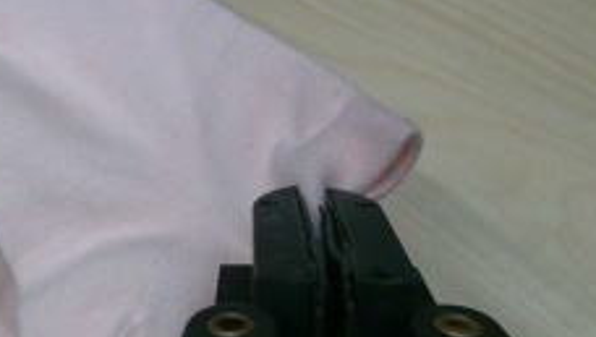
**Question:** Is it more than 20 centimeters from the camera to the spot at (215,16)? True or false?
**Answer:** False

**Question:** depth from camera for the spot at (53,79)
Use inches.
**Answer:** ~5.9 inches

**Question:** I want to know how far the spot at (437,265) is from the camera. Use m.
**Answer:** ~0.175 meters

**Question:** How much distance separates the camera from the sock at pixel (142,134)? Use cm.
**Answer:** ~13.6 centimeters

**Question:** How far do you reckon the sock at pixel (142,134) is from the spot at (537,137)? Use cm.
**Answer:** ~12.9 centimeters

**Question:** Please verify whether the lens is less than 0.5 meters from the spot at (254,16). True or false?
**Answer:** True

